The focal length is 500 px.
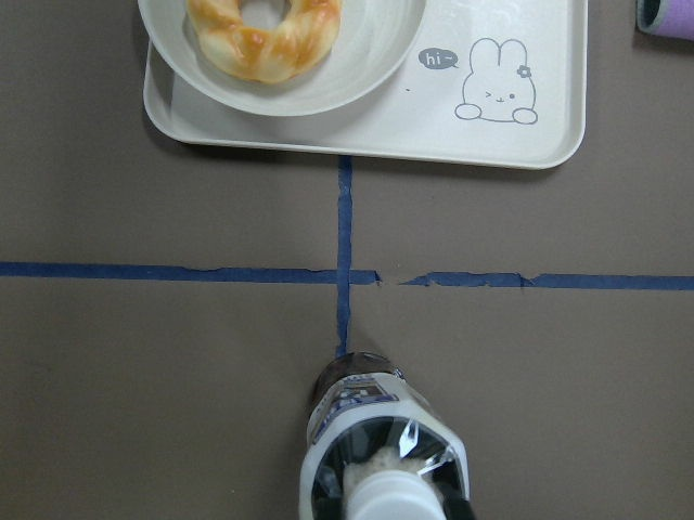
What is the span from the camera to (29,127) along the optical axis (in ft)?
1.172

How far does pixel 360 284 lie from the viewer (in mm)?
354

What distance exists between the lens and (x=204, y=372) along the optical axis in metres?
0.346

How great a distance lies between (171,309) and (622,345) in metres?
0.320

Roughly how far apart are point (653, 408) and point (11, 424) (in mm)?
445

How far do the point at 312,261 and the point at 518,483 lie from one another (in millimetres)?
210

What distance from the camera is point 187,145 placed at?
1.178 ft

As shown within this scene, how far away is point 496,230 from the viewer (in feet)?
1.184

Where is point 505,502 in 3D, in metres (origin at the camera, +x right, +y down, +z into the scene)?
(0.108, 0.168, 0.345)

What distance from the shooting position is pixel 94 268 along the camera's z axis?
350mm

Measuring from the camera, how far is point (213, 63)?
349 millimetres

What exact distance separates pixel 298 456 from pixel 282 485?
2.2cm

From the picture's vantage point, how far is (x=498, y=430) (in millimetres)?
349

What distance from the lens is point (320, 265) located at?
35.5cm

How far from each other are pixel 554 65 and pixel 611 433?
0.269 m

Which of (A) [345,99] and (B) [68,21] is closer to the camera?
(A) [345,99]

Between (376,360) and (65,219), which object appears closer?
(376,360)

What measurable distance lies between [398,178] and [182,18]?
0.190 metres

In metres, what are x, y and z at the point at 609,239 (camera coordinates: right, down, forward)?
(0.189, -0.013, 0.363)

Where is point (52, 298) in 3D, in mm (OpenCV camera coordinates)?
(-205, 28, 347)
